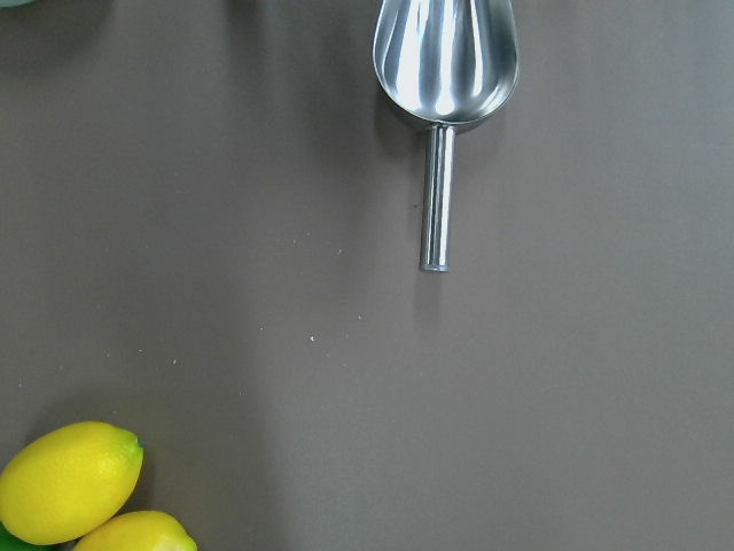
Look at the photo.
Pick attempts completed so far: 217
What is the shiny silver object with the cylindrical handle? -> It is a metal scoop.
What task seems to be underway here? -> No task is clearly underway, though the robot may be about to pick up or move one of the items on the table.
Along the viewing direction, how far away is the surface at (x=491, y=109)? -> 34.6 cm.
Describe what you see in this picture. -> A grey-brown surface dotted with small crumbs holds a shiny utensil near the top and yellow lemons in the bottom left corner, with a bit of green beside them.
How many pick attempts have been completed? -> 217 pick attempts
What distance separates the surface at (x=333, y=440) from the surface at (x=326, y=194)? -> 17.7 cm.
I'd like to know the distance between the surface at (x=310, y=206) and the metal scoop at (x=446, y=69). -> 13.4 cm.
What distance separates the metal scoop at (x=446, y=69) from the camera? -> 36.6 cm.
